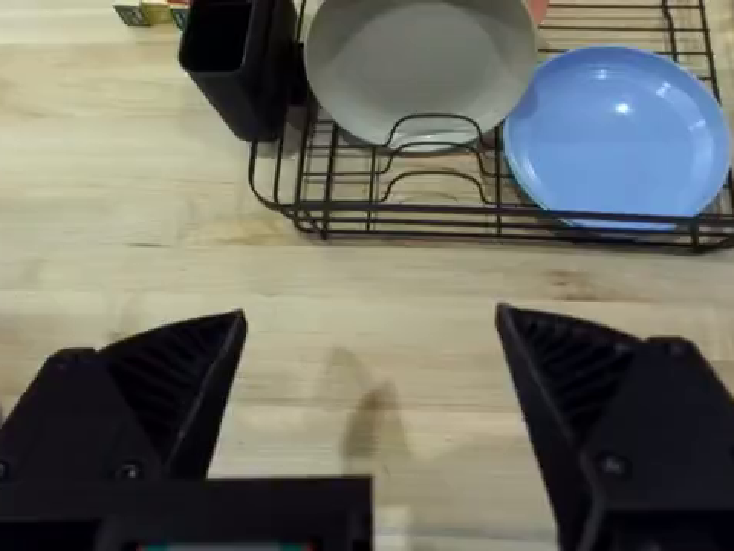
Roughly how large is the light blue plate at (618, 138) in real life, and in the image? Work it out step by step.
Real size ~ 17.8 cm
Opposite edges: (504, 125), (730, 136)
Apparent size = sqrt((730 - 504)**2 + (136 - 125)**2) = 226 px
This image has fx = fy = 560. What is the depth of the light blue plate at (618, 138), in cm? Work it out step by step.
Depth = focal length * real size / apparent size = 560 * 17.8 / 226 = 44.1 cm
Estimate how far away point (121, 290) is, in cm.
49.2
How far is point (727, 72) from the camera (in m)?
0.52
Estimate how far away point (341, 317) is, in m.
0.47
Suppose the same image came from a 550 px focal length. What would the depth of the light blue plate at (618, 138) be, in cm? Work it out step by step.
Depth = focal length * real size / apparent size = 550 * 17.8 / 226 = 43.3 cm
